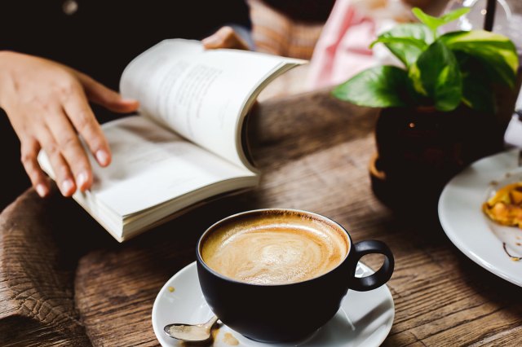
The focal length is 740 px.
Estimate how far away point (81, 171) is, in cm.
62.0
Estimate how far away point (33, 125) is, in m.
0.67
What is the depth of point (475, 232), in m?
0.58
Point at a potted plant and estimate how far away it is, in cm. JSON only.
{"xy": [432, 104], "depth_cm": 63.5}
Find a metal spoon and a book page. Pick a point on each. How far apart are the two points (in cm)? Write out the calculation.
Metal spoon: pixel (191, 331), depth ≈ 49.7 cm
Book page: pixel (152, 166), depth ≈ 64.4 cm
Difference in the image plane ≈ 12.2 cm
Depth difference = 64.4 - 49.7 = 14.7 cm
Total distance = sqrt(difference in the image plane^2 + depth difference^2) = sqrt(12.2^2 + 14.7^2) = 19.1 cm
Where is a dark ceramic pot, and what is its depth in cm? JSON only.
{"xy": [427, 152], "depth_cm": 63.2}
